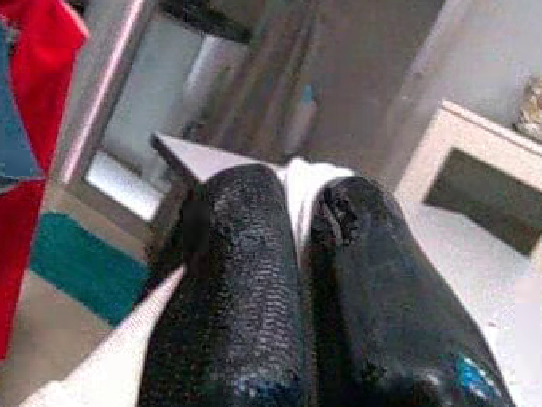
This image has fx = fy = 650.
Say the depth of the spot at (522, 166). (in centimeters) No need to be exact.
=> 126
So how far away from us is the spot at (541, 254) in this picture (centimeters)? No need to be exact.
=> 127
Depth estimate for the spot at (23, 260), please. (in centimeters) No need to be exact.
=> 89
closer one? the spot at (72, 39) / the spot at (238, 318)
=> spot at (238, 318)
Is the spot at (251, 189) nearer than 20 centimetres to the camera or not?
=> Yes
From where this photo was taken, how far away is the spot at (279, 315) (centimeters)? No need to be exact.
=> 6
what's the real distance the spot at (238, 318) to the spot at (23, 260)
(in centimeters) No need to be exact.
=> 89
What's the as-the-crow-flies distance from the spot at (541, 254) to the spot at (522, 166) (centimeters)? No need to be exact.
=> 17
